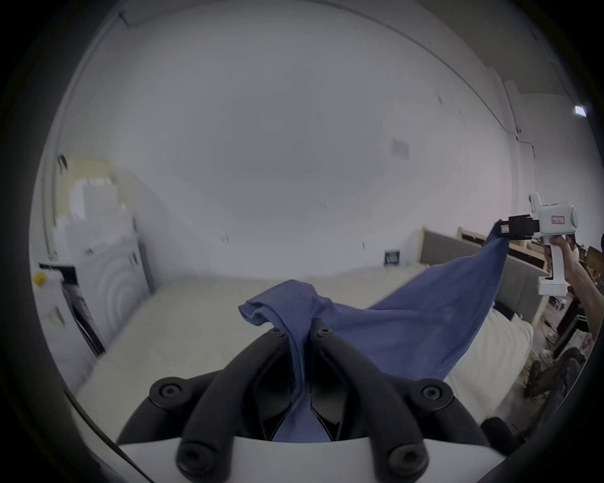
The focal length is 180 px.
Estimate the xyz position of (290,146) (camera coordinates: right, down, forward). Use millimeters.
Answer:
(-75, -619, 1051)

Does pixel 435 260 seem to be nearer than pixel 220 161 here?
No

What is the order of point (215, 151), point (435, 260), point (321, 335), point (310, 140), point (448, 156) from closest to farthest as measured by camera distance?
point (321, 335)
point (215, 151)
point (310, 140)
point (435, 260)
point (448, 156)

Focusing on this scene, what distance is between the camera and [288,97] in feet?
3.134

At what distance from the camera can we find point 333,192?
1.182 meters

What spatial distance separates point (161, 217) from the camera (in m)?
0.957

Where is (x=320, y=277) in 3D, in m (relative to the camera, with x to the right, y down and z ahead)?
(0.129, 0.258, 1.281)

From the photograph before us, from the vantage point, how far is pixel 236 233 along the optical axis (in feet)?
3.599

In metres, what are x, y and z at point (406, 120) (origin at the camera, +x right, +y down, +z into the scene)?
(0.929, -1.089, 1.172)

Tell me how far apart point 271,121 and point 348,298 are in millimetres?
1214

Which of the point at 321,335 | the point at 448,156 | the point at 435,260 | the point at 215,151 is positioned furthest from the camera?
the point at 448,156

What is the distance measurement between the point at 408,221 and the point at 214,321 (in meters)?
1.583

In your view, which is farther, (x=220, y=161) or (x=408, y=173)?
(x=408, y=173)

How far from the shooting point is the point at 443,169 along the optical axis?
134.7cm

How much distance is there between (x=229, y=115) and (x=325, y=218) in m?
0.962

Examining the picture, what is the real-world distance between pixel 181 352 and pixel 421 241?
182.7cm

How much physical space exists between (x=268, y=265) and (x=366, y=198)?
852 mm

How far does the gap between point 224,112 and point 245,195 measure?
59.5 cm

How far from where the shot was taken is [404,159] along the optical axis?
4.080ft

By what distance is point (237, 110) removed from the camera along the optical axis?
2.974 feet

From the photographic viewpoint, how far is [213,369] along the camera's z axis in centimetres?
46.1

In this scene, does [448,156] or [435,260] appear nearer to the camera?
[435,260]

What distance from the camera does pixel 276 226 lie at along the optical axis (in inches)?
45.11
